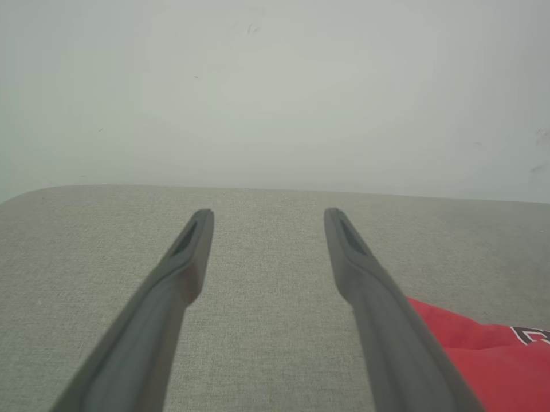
From the garment at 521,361 to pixel 321,169 it is fifty-one centimetres.
The camera is separated from the garment at 521,361 by twenty-one centimetres.
The distance from the camera to pixel 79,202 comes out to forty-three centimetres.
Between pixel 187,23 and pixel 505,248, the more distant from the lens is pixel 187,23.
The distance from the camera to pixel 459,283 is thirty-one centimetres.
